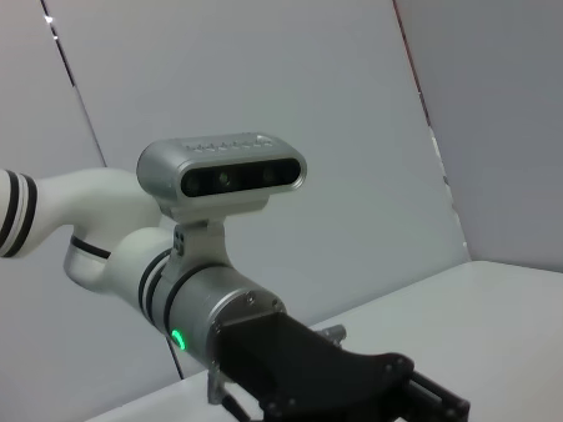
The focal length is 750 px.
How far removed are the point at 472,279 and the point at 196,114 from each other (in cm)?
38.0

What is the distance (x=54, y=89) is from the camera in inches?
32.10

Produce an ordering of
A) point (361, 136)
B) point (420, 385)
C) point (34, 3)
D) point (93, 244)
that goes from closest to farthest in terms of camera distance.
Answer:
1. point (420, 385)
2. point (93, 244)
3. point (34, 3)
4. point (361, 136)

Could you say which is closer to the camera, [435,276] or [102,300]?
[102,300]

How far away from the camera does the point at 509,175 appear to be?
2.818ft

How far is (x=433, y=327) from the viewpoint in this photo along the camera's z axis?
0.780 meters

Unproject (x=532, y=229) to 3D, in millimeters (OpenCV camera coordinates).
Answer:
(284, 21, 855)

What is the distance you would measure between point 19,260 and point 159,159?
1.495 feet

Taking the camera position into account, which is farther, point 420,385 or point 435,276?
point 435,276

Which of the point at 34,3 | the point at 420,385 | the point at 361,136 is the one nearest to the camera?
the point at 420,385

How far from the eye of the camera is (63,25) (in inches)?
32.15

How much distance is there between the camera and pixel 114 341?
2.801 ft

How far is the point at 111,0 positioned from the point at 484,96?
0.423 metres

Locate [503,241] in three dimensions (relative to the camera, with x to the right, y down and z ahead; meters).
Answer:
(0.269, 0.037, 0.915)

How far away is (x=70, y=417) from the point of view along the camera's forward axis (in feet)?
2.767

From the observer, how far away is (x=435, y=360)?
0.696 m

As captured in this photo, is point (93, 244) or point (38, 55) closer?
point (93, 244)

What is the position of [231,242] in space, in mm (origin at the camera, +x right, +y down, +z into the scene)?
(-59, 38, 892)

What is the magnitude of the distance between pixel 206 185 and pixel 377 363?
0.439 feet

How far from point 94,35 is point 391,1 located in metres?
0.362

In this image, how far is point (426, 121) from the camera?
37.99 inches

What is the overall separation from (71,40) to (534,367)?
0.569 metres

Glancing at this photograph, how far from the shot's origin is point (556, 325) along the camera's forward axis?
2.249 feet
